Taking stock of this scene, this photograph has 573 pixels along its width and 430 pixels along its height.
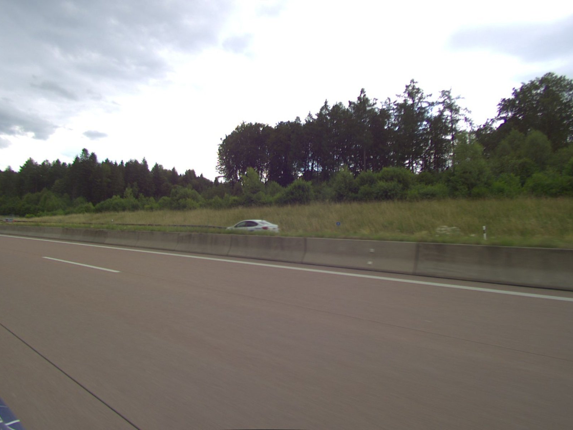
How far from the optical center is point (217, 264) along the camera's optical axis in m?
11.4

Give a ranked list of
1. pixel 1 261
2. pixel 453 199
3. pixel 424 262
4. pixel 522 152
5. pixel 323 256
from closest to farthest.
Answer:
pixel 424 262 → pixel 323 256 → pixel 1 261 → pixel 453 199 → pixel 522 152

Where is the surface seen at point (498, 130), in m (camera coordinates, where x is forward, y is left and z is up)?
(80.21, -45.81, 17.86)

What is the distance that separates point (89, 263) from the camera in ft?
38.7

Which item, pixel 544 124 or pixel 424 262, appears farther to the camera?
pixel 544 124

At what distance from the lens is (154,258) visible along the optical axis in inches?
522

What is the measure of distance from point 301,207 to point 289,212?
3566mm

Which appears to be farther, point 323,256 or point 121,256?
point 121,256

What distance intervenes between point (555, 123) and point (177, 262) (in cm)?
8753

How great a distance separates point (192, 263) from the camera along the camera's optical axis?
11.7 meters

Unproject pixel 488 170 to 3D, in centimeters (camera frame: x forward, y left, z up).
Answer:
(3653, -1988, 425)

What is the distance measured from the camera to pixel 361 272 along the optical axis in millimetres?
9844

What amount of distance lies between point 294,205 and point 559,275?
4015cm

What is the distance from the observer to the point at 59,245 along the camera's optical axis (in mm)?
20717

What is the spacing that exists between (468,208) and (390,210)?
684 cm

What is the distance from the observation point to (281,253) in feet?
39.5

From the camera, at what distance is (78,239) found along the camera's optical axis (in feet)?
73.4

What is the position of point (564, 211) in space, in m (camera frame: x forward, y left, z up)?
(27.67, -20.54, 0.24)

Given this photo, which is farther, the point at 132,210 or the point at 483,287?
the point at 132,210

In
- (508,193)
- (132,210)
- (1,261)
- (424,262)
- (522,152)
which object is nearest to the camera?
(424,262)

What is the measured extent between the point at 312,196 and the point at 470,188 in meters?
18.9

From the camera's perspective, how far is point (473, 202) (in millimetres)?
32801

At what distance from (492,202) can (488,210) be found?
143 centimetres
